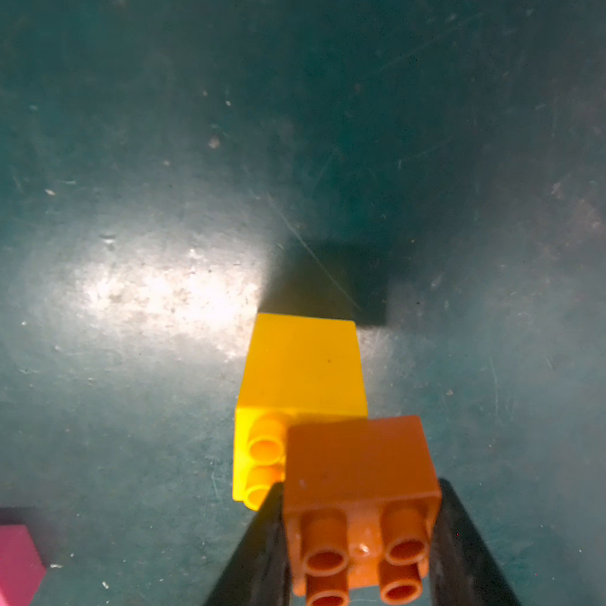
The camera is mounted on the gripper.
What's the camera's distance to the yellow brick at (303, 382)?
around 10.1cm
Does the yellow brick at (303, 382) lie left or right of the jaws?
left
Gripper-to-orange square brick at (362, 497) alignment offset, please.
0.2cm right, 2.4cm up
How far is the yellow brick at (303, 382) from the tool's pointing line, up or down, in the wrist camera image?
2.2cm up
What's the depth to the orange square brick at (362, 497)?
around 7.2cm
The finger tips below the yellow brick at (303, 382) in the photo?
yes
